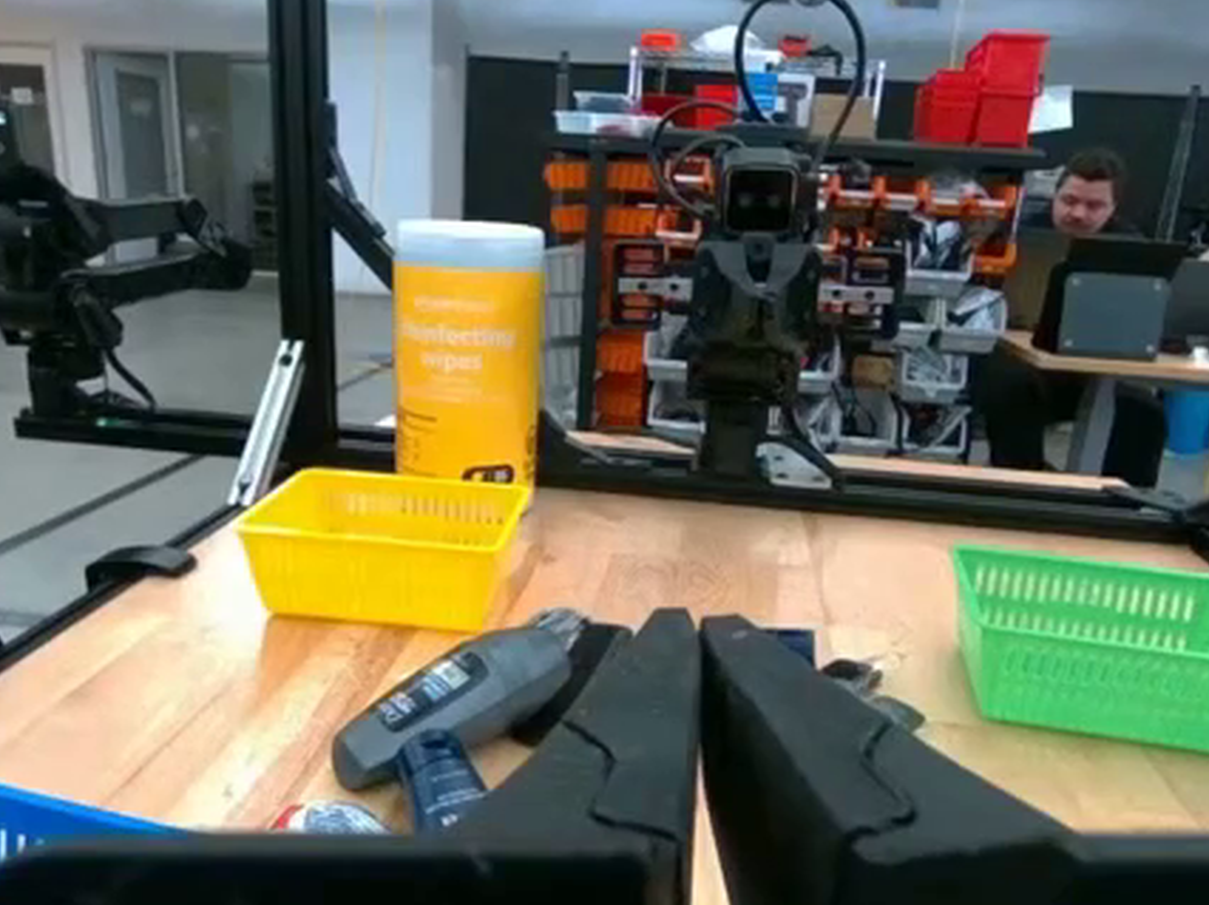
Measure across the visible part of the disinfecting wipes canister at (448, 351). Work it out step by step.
Real span: about 10.5 cm
Endpoints: (395, 351), (543, 351)
Apparent span = 543 - 395 = 148 px
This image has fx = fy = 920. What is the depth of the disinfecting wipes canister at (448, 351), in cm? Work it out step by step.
Distance from the camera = focal length * real span / apparent span = 920 * 10.5 / 148 = 65.3 cm
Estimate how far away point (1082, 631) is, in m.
0.520
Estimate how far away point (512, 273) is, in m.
0.632
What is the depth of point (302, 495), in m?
0.576
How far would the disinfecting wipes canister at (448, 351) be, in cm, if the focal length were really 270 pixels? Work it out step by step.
Distance from the camera = focal length * real span / apparent span = 270 * 10.5 / 148 = 19.2 cm
